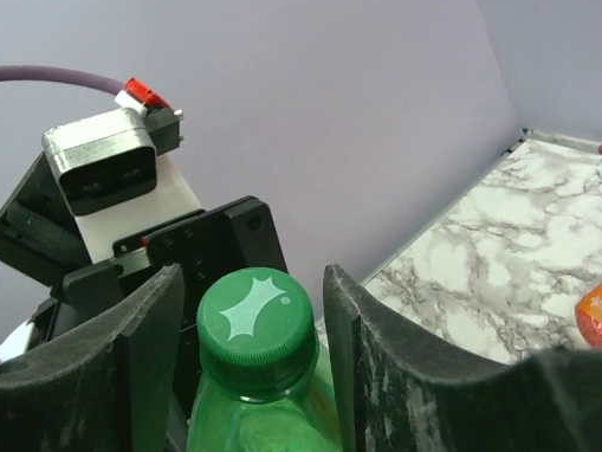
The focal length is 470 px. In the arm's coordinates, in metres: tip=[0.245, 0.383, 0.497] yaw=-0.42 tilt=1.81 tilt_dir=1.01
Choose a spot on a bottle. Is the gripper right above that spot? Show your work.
Bottle: at (264, 425)
Where the gripper would land: below the picture
Offset right in the picture ~ -0.008 m
Offset up in the picture ~ -0.039 m, after correcting for the viewing angle (in raw pixels, the point is above the landing spot)
Picture right, in the arm's axes = (cos(yaw), sin(yaw)) = (cos(-0.42), sin(-0.42)) = (0.913, -0.408)
Picture up, in the arm's axes = (-sin(yaw), cos(yaw)) = (0.408, 0.913)
Move = offset right * picture right + offset up * picture up = -0.008 * (0.913, -0.408) + (-0.039) * (0.408, 0.913) = (-0.023, -0.032) m
Target = tip + move = (0.245, 0.383) + (-0.023, -0.032) = (0.222, 0.351) m
Distance to move = sqrt((-0.023)**2 + (-0.032)**2) = 0.039 m
Lined up (within 0.02 m)? 0.039 >= 0.02, so no
